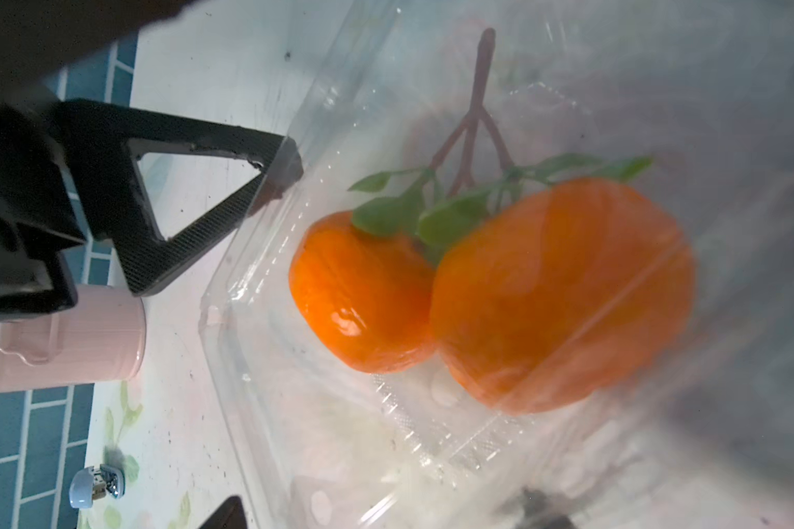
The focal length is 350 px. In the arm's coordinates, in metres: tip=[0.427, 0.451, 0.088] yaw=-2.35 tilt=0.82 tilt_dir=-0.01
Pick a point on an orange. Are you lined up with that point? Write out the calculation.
Orange: at (360, 278)
Going straight down, the gripper lands at: (471, 448)
Offset right in the picture ~ -0.015 m
Offset up in the picture ~ 0.062 m
Picture right, in the arm's axes = (cos(yaw), sin(yaw)) = (cos(-2.35), sin(-2.35)) = (-0.703, -0.711)
Picture up, in the arm's axes = (-sin(yaw), cos(yaw)) = (0.711, -0.703)
Move = offset right * picture right + offset up * picture up = -0.015 * (-0.703, -0.711) + 0.062 * (0.711, -0.703) = (0.055, -0.033) m
Goal = tip + move = (0.427, 0.451) + (0.055, -0.033) = (0.482, 0.418) m
Distance to move = sqrt(0.055**2 + (-0.033)**2) = 0.064 m
Lined up (within 0.02 m)? 0.064 >= 0.02, so no
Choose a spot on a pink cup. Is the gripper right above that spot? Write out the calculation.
Pink cup: at (80, 345)
Going straight down, the gripper lands at: (471, 448)
Offset right in the picture ~ -0.334 m
Offset up in the picture ~ 0.036 m
Picture right, in the arm's axes = (cos(yaw), sin(yaw)) = (cos(-2.35), sin(-2.35)) = (-0.703, -0.711)
Picture up, in the arm's axes = (-sin(yaw), cos(yaw)) = (0.711, -0.703)
Move = offset right * picture right + offset up * picture up = -0.334 * (-0.703, -0.711) + 0.036 * (0.711, -0.703) = (0.260, 0.212) m
Goal = tip + move = (0.427, 0.451) + (0.260, 0.212) = (0.687, 0.663) m
Distance to move = sqrt(0.260**2 + 0.212**2) = 0.335 m
Lined up (within 0.02 m)? 0.335 >= 0.02, so no
